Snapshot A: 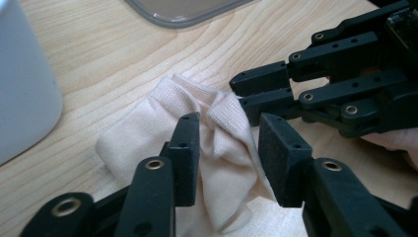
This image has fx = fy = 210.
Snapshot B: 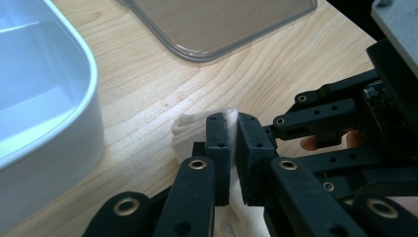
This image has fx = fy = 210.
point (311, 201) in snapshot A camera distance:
66 mm
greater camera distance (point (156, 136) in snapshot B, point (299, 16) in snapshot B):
Point (299, 16) in snapshot B
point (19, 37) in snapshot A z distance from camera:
82 mm
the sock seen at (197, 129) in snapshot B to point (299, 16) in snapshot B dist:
305 mm
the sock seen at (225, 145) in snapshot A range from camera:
98 mm
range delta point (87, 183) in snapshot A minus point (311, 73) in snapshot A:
-21 mm
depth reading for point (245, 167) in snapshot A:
101 mm
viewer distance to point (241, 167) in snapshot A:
101 mm
